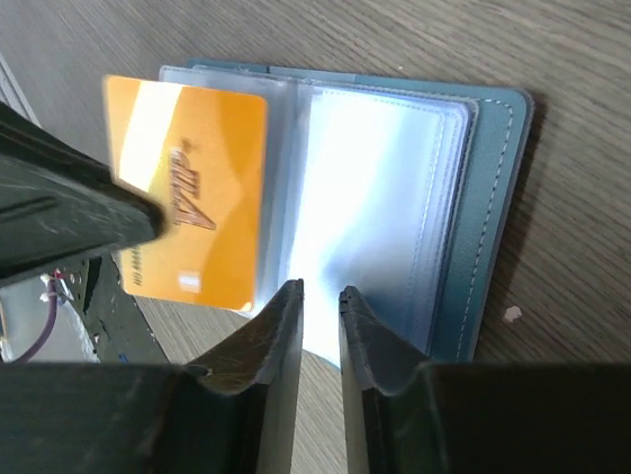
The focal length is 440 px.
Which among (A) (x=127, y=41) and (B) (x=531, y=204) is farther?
(A) (x=127, y=41)

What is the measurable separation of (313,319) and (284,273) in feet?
0.068

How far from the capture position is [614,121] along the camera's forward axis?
3.66 inches

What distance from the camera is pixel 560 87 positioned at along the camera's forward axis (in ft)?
0.327

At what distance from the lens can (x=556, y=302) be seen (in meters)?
0.107

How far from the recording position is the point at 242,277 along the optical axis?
16.8 cm

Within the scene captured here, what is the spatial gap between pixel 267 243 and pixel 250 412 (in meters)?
0.122

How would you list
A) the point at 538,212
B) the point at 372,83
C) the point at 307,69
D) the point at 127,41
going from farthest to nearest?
the point at 127,41, the point at 307,69, the point at 372,83, the point at 538,212

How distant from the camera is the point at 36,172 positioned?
0.150 meters

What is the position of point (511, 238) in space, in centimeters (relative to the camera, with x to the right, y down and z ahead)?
(5.1, 0.0, 11.3)

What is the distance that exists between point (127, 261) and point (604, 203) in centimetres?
15.8

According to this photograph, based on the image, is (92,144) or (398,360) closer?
(398,360)

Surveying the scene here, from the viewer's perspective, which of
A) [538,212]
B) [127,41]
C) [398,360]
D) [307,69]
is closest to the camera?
[398,360]

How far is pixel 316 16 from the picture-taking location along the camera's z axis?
0.498 ft

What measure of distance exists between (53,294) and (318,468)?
1.254 ft

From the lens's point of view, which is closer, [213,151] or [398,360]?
[398,360]

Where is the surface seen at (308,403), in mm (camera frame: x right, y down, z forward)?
(-3, 70, 184)

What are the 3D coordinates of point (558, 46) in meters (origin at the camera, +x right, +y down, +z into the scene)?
(0.056, -0.044, 0.099)

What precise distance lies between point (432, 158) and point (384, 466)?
8.3cm

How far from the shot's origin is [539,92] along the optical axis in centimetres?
10.3

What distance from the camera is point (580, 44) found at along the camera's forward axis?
0.096 m

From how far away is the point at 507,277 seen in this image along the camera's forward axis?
0.377 feet

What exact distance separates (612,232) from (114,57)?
11.41 inches
